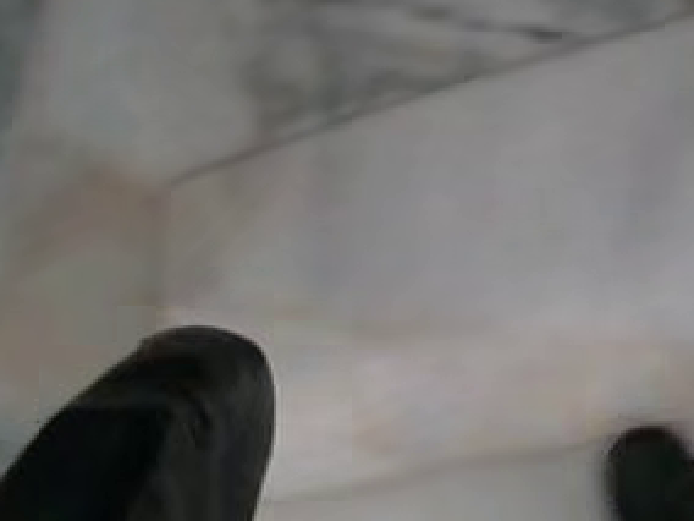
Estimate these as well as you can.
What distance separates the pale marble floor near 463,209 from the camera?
650 mm
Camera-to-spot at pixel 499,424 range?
642 mm
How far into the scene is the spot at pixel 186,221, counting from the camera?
696 mm
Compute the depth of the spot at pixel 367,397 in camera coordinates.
663 mm
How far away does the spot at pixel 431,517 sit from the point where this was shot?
651 mm
